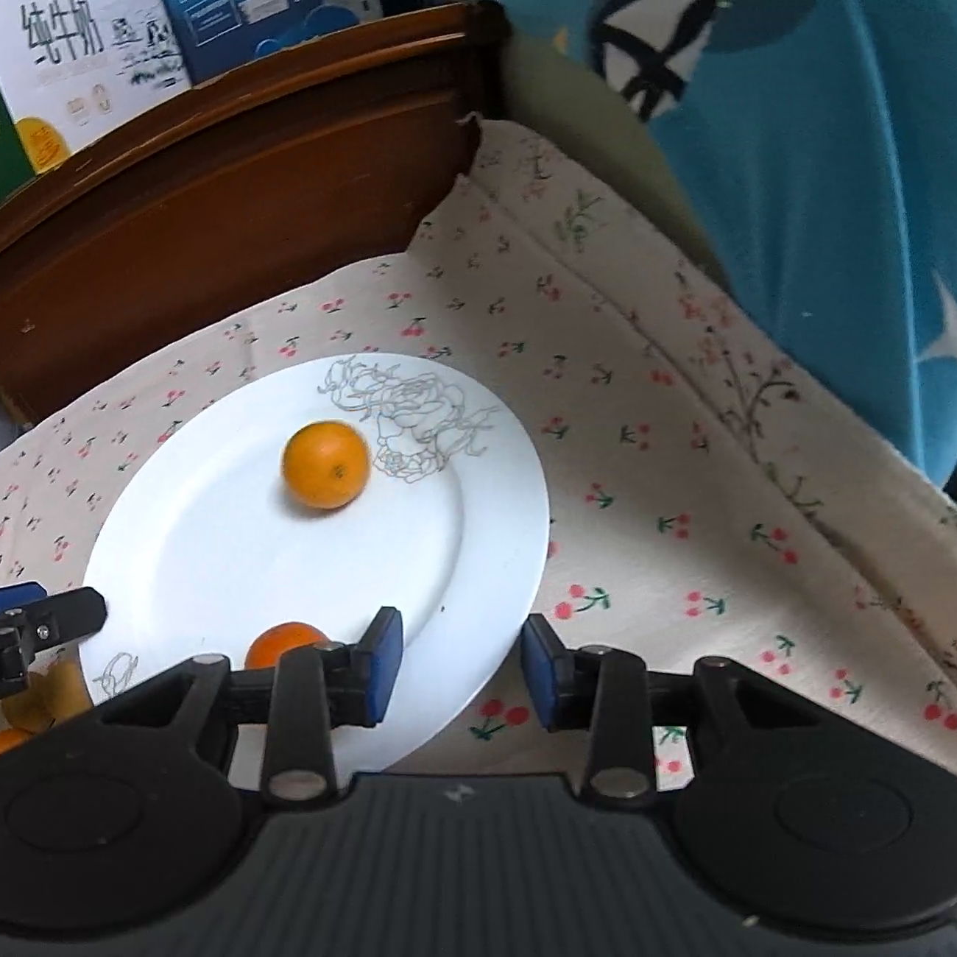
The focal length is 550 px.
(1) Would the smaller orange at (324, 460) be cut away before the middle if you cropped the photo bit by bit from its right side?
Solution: No
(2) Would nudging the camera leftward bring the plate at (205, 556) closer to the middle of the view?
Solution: Yes
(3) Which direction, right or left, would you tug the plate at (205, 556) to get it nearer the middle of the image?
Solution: Right
